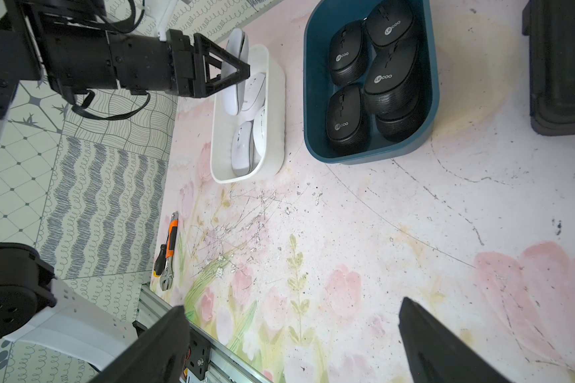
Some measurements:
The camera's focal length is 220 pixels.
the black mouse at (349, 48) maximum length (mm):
93
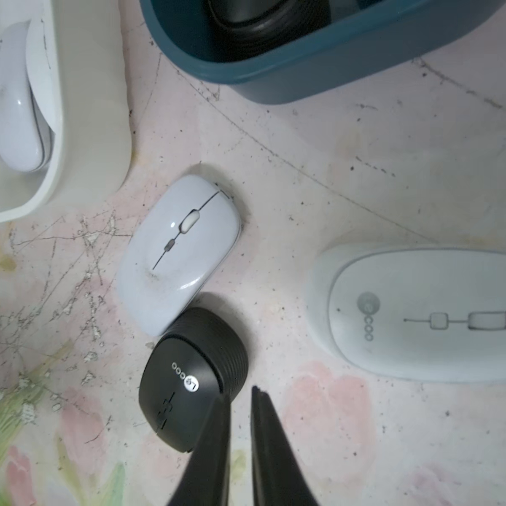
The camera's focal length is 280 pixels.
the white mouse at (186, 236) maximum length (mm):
101
